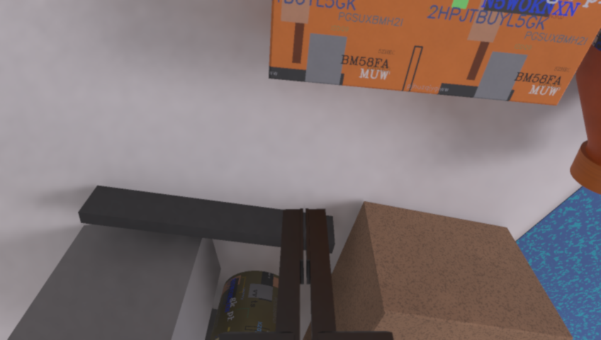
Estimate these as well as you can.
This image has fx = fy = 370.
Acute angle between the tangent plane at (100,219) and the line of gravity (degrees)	90
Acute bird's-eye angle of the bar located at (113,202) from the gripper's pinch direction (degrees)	10
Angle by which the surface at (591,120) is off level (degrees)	88
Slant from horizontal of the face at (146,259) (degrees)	90
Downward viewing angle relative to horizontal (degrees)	53
